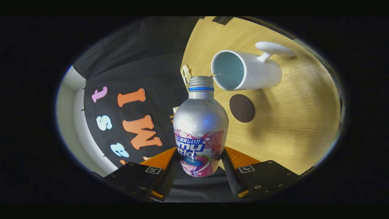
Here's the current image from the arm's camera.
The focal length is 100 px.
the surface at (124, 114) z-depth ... 23 inches
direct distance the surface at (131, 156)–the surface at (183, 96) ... 28 inches
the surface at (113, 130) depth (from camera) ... 22 inches
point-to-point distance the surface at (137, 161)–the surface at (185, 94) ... 30 inches
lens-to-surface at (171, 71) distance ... 25 inches
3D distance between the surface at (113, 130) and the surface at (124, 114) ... 7 inches
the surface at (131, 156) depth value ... 24 inches
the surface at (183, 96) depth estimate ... 27 inches
